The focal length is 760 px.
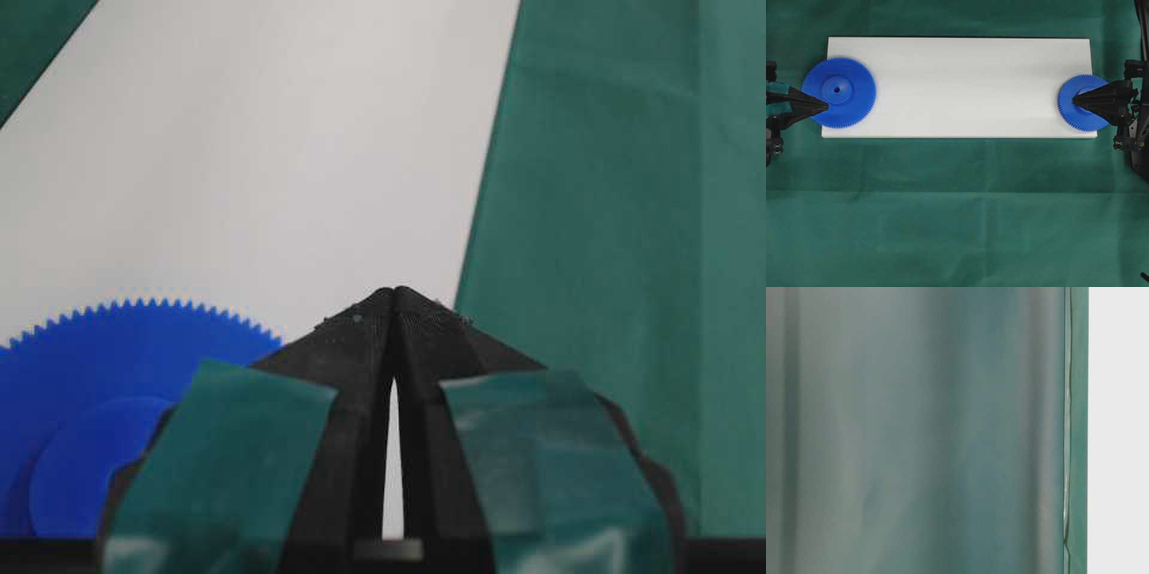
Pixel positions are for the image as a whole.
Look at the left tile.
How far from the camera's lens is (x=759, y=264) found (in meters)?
0.365

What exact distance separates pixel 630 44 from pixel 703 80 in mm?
43

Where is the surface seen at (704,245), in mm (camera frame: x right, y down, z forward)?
(161, -18, 365)

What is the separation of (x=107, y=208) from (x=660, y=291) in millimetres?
246

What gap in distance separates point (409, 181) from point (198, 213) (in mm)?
95

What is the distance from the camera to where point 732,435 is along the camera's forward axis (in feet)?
1.033

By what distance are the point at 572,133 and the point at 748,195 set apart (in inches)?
3.63

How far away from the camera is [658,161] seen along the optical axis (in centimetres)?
38.4

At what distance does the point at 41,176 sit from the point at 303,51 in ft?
0.467

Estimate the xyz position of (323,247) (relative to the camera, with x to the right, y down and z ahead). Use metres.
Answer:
(-0.019, -0.014, 0.317)

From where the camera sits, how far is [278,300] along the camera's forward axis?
0.299 meters

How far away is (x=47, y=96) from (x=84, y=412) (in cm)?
16.2

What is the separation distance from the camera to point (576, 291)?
0.342 m

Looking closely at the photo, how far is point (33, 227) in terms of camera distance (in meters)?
0.301

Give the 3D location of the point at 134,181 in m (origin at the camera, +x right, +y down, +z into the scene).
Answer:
(-0.098, -0.042, 0.318)

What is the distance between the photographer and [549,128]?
0.388 meters

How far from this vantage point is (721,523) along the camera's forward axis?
0.292 meters

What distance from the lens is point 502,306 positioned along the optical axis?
32.9cm
